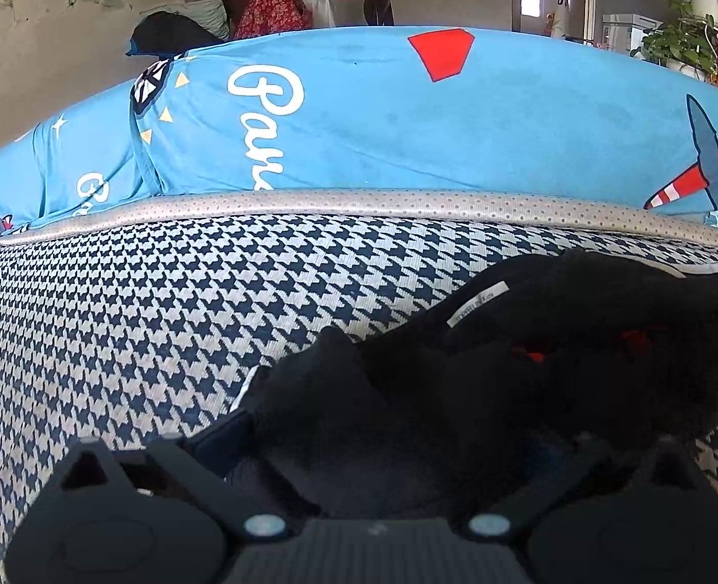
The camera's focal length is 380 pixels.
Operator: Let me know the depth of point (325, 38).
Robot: ~32.4 cm
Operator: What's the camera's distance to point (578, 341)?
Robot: ~15.7 cm
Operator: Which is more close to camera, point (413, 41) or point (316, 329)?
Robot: point (316, 329)
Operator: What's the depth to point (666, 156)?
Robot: ~27.9 cm
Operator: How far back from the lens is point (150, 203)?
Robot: ~40.0 cm
